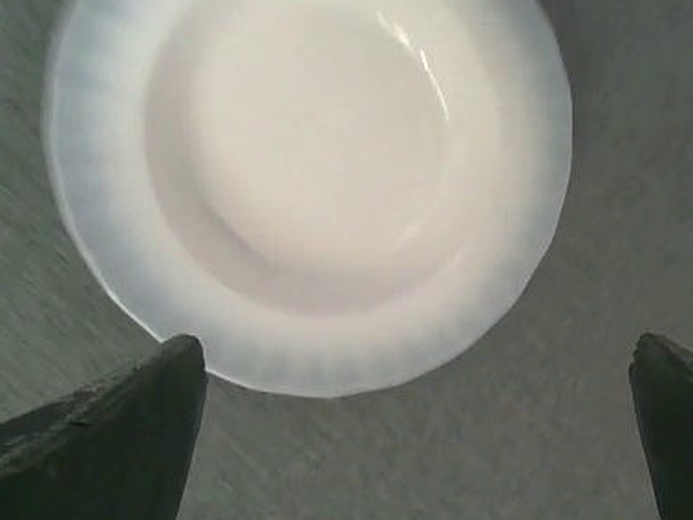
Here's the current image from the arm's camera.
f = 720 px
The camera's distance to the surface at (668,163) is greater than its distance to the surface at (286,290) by 2.2 inches.
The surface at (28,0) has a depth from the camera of 11.7 inches.
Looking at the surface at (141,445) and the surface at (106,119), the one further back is the surface at (106,119).
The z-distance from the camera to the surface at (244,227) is 12.3 inches.
